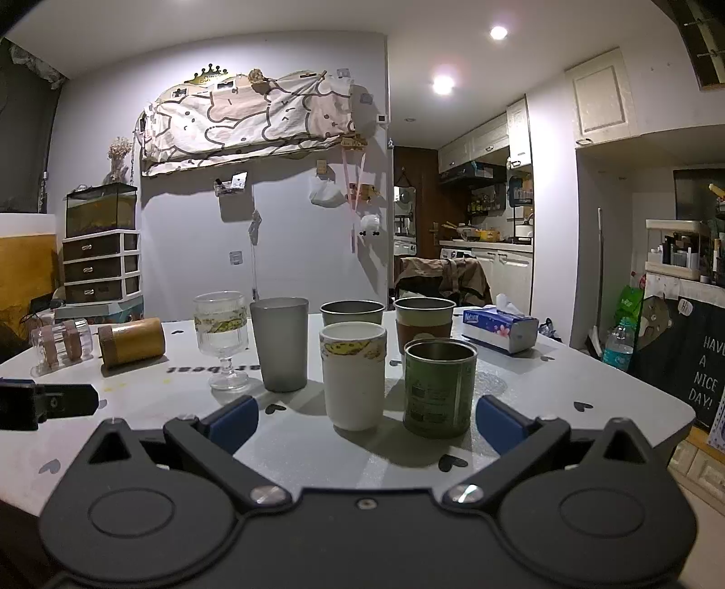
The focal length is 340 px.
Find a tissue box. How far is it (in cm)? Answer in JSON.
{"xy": [487, 325], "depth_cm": 55.7}
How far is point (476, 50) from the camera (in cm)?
130.2
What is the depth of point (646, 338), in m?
1.200
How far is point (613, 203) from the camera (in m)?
1.514
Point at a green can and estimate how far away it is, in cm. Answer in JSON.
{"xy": [439, 367], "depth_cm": 29.6}
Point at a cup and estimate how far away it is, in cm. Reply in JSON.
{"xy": [353, 348], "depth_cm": 29.4}
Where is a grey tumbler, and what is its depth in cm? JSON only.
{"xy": [277, 320], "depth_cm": 38.8}
